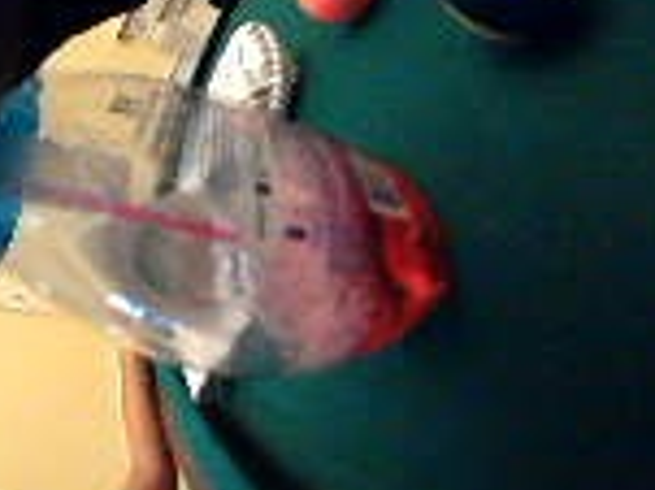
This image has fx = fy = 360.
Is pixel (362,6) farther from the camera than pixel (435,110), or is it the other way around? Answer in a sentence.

Of pixel (362,6) and pixel (435,110), the one farther from the camera is pixel (362,6).

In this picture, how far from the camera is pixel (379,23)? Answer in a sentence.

The depth of pixel (379,23) is 20.4 cm.

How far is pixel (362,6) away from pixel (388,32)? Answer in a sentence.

The actual distance between pixel (362,6) and pixel (388,32) is close to 3.9 cm.

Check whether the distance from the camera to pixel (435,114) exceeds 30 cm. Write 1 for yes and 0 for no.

0

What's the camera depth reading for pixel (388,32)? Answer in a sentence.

The camera sees pixel (388,32) at a depth of 19.5 cm.

